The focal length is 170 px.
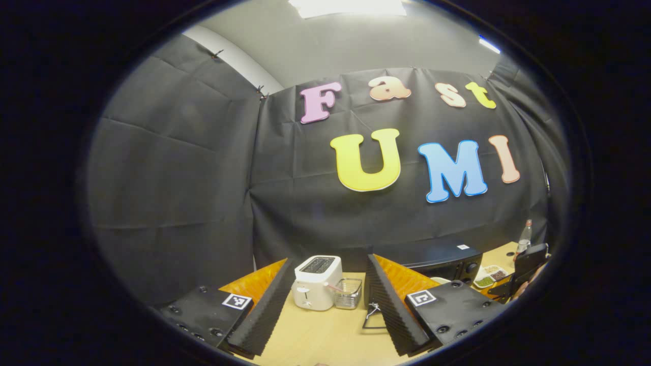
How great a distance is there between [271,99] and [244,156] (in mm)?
636

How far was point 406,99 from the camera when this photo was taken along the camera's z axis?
2.461 feet

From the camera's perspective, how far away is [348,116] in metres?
0.840

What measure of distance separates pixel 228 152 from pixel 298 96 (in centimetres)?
67.8

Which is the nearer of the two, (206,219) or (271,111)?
(206,219)

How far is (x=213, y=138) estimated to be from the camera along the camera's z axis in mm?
693

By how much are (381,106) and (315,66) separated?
1.775 m

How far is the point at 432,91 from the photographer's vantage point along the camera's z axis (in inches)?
27.55

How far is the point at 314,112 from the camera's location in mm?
940

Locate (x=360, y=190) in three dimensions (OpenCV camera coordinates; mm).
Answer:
(157, 24, 725)

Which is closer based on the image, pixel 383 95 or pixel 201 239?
pixel 201 239

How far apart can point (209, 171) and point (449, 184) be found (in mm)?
1153

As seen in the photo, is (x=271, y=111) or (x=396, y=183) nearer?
(x=396, y=183)

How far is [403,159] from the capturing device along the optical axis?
70.2 cm

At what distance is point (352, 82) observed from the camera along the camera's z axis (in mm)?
905

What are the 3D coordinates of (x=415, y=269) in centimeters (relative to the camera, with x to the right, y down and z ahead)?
(23.2, 24.3, 32.2)

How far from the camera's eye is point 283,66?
5.703 feet

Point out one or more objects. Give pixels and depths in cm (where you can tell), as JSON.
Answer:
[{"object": "wire basket", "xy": [349, 293]}, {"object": "white toaster", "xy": [316, 282], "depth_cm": 38.5}]
